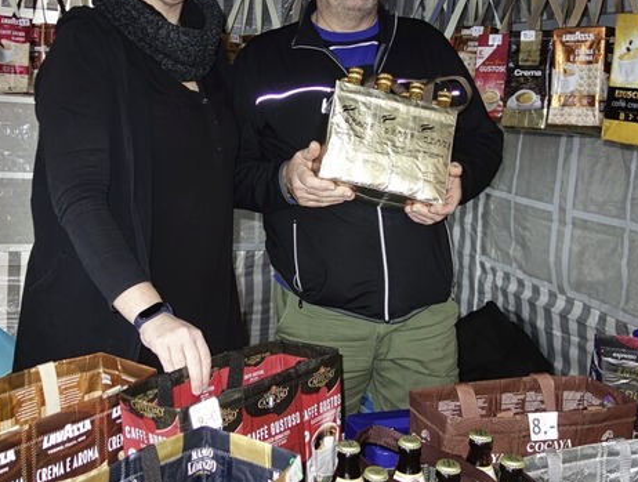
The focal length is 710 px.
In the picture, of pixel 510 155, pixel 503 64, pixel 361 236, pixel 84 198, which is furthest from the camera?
pixel 510 155

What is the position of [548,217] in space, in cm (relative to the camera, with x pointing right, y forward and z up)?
(86, 267, 9)

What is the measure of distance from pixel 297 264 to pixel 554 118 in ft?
3.07

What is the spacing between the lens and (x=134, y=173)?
124 centimetres

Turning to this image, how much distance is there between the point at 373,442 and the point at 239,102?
3.37 ft

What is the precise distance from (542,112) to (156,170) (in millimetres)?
1390

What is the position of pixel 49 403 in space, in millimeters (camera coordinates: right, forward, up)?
(-426, 1118, -256)

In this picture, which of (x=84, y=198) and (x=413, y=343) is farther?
(x=413, y=343)

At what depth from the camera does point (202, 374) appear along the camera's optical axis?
3.35ft

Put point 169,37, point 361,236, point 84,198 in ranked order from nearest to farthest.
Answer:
1. point 84,198
2. point 169,37
3. point 361,236

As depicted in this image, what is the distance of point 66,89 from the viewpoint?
45.9 inches

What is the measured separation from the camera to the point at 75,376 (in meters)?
1.16

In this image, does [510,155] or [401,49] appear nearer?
[401,49]

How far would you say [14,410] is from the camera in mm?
1076

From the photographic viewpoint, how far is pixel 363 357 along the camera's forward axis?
180 cm

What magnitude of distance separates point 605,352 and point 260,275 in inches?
86.0

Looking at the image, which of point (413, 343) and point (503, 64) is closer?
point (413, 343)

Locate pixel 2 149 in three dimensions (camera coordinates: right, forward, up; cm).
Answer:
(-137, 301, 39)

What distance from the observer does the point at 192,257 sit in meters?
1.38

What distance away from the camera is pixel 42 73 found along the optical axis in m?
1.22

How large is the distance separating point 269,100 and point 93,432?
1012mm

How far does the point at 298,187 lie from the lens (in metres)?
1.44

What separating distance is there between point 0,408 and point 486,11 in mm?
2255
